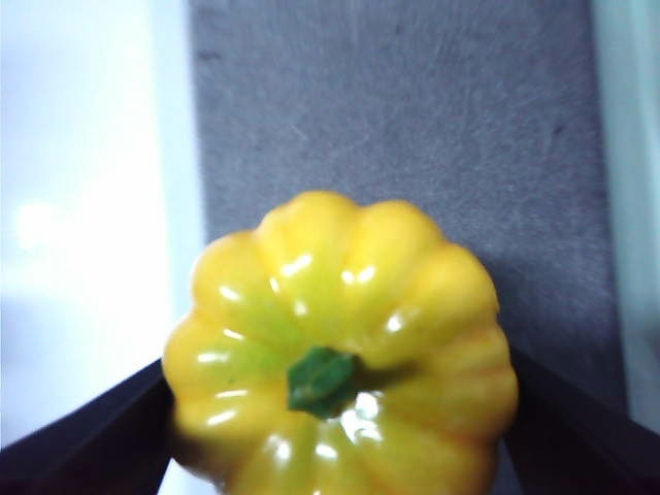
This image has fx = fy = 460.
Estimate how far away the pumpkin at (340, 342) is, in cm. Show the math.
Actual size ≈ 7.0 cm
Opposite edges: (167, 342), (506, 342)
Size in the image = 506 − 167 = 339 px
Depth = focal length × actual size / size in the image = 460 × 7.0 / 339 = 9.5 cm
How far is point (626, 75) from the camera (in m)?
0.130
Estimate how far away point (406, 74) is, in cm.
18.9
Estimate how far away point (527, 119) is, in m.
0.182
